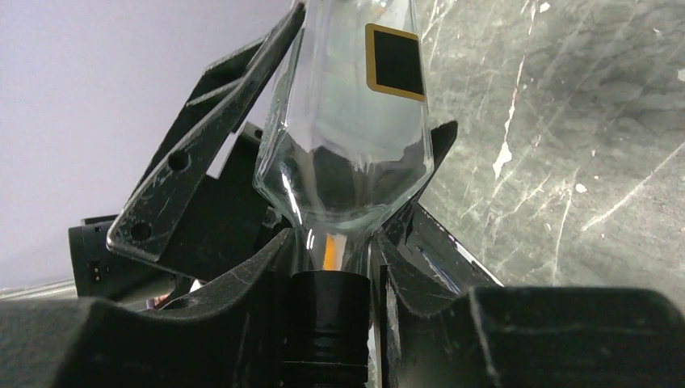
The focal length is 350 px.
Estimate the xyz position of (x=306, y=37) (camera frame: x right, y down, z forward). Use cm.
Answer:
(-1.6, -5.9, 13.3)

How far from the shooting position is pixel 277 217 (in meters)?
0.198

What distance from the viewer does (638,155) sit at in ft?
0.731

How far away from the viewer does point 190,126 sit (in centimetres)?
17.2

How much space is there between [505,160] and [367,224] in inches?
10.05

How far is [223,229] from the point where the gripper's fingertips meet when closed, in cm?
6.2

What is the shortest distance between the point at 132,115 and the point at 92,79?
0.084 meters

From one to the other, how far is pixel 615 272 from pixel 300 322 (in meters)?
0.252

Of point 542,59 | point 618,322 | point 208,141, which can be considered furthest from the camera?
point 542,59

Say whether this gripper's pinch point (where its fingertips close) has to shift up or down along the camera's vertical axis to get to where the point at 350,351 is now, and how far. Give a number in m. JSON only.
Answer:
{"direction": "down", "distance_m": 0.028}

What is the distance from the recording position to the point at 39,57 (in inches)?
23.01

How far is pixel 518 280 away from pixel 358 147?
0.294m

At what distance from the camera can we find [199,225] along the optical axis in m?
0.167

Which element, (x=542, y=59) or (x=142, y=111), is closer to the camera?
(x=542, y=59)

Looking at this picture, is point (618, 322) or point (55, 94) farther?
point (55, 94)

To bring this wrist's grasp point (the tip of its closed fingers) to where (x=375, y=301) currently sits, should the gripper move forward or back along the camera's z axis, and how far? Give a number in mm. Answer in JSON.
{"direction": "back", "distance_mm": 33}

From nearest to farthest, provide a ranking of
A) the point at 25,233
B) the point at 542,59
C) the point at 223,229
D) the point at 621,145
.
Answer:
the point at 223,229
the point at 621,145
the point at 542,59
the point at 25,233

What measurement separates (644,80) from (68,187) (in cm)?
88.0

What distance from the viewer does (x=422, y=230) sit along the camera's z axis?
0.506m

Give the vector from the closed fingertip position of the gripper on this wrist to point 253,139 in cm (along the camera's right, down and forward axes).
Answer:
(-4.9, -4.9, 5.2)

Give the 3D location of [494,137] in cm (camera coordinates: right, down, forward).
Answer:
(14.3, -5.3, 34.1)

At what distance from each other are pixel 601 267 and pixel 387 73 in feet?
0.784

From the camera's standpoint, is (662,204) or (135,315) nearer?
(135,315)

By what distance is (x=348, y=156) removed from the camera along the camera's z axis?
12.0cm

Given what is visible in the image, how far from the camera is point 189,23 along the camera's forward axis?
638mm

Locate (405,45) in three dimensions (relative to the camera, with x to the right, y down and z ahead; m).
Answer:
(0.022, -0.056, 0.134)

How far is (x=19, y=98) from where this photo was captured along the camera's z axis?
60.0cm
